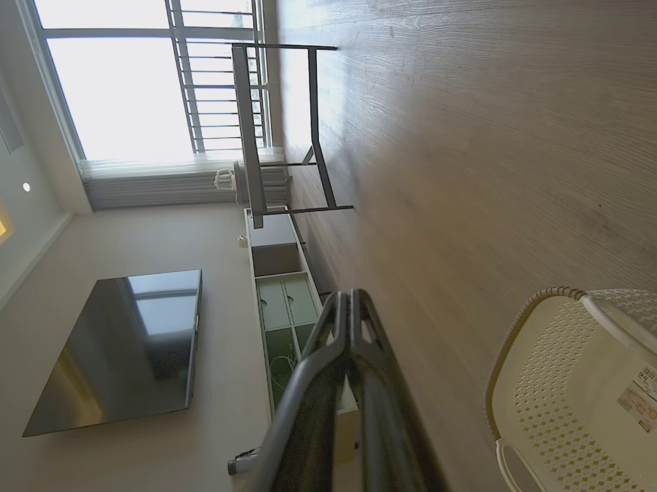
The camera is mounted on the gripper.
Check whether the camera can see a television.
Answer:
Yes.
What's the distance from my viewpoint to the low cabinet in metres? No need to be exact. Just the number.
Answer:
1.8
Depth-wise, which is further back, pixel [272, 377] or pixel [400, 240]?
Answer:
pixel [272, 377]
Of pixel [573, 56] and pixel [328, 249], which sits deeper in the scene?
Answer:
pixel [328, 249]
